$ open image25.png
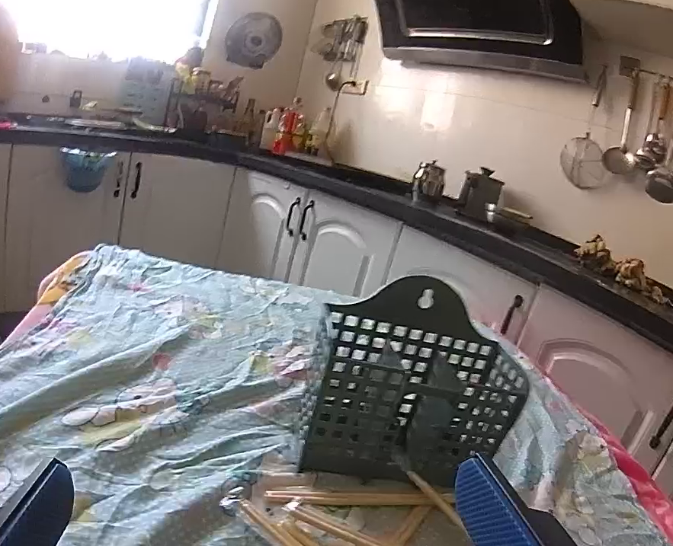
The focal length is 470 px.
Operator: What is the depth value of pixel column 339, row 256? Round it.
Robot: 133cm
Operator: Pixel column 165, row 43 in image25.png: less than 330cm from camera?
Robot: yes
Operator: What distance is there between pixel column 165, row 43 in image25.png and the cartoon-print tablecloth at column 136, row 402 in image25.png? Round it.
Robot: 204cm
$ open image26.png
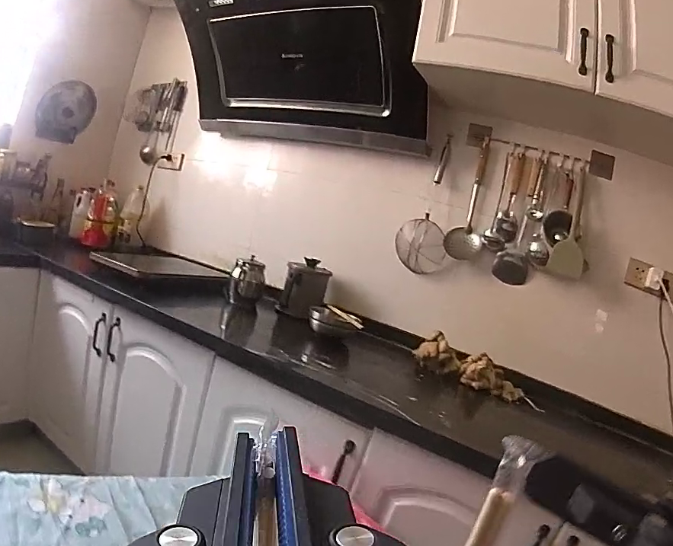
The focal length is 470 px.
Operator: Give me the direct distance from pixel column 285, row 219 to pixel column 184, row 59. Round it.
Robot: 97cm
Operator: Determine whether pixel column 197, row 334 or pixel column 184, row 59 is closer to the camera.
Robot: pixel column 197, row 334
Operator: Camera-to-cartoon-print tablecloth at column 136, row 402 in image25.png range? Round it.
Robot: 37cm
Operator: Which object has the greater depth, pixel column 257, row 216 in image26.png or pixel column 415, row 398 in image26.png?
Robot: pixel column 257, row 216 in image26.png
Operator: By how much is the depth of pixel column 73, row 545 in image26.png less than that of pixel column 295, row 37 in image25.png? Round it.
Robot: 182cm
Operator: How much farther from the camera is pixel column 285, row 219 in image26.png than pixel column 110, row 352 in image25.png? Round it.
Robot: 115cm
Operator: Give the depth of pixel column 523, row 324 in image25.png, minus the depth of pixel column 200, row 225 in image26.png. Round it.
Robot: -85cm
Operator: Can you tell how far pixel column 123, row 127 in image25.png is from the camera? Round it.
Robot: 156cm
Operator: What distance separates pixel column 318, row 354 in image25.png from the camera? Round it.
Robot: 37cm
